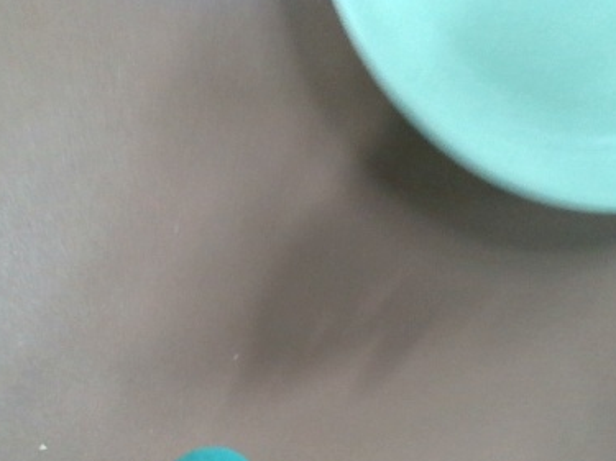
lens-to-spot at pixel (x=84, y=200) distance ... 7.9 inches.
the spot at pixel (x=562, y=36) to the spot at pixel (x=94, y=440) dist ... 8.1 inches.
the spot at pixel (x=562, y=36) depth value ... 8.3 inches.
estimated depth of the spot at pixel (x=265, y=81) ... 8.0 inches.
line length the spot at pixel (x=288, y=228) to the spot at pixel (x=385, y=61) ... 2.4 inches.
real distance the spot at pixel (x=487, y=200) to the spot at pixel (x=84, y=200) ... 5.2 inches.
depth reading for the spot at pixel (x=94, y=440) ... 8.4 inches.
